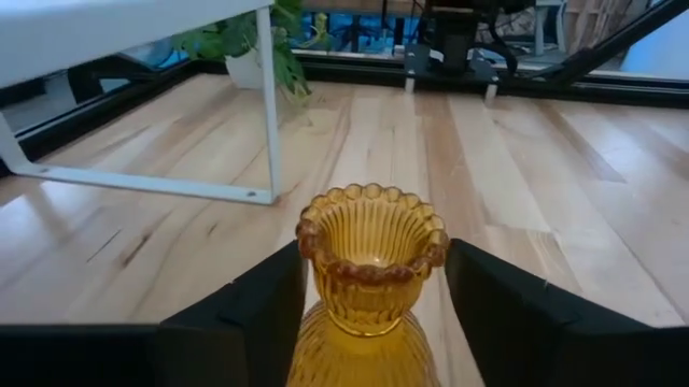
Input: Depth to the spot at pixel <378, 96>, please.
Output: 48.0 cm
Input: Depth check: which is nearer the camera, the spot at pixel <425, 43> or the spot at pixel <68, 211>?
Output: the spot at pixel <68, 211>
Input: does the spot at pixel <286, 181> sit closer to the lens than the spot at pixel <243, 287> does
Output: no
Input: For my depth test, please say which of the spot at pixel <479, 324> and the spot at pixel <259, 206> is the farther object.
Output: the spot at pixel <259, 206>
